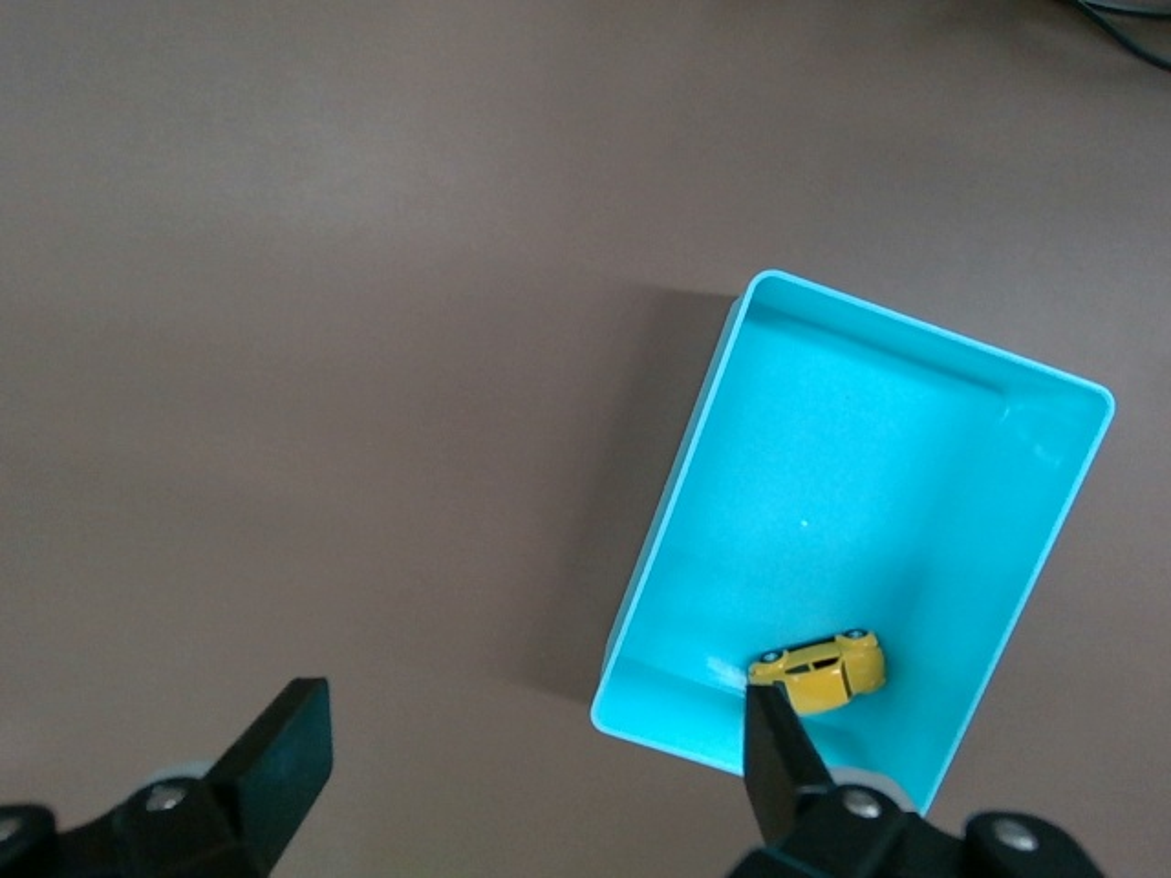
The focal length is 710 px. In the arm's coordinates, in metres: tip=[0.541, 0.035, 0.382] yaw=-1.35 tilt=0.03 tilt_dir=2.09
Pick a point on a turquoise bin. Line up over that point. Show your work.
Turquoise bin: pixel (880, 471)
Going straight down, the gripper lands at: (587, 457)
Gap right in the image ≈ 0.223 m
Gap up in the image ≈ -0.012 m
Image right, in the arm's axes = (cos(yaw), sin(yaw)) = (cos(-1.35), sin(-1.35)) = (0.219, -0.976)
Image up, in the arm's axes = (-sin(yaw), cos(yaw)) = (0.976, 0.219)
Move = gap right · image right + gap up · image up = 0.223 · (0.219, -0.976) + (-0.012) · (0.976, 0.219) = (0.037, -0.220) m
New position = tip + move = (0.541, 0.035) + (0.037, -0.220) = (0.578, -0.185) m
Length of the move = √(0.037² + (-0.220)²) = 0.223 m
Lined up before the move (within 0.02 m)? 0.223 ≥ 0.02, so no
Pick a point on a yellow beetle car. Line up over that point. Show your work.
Yellow beetle car: pixel (824, 672)
Going straight down, the gripper lands at: (587, 457)
Gap right in the image ≈ 0.176 m
Gap up in the image ≈ -0.158 m
Image right, in the arm's axes = (cos(yaw), sin(yaw)) = (cos(-1.35), sin(-1.35)) = (0.219, -0.976)
Image up, in the arm's axes = (-sin(yaw), cos(yaw)) = (0.976, 0.219)
Move = gap right · image right + gap up · image up = 0.176 · (0.219, -0.976) + (-0.158) · (0.976, 0.219) = (-0.116, -0.206) m
New position = tip + move = (0.541, 0.035) + (-0.116, -0.206) = (0.425, -0.171) m
Length of the move = √((-0.116)² + (-0.206)²) = 0.236 m
Lined up before the move (within 0.02 m)? 0.236 ≥ 0.02, so no
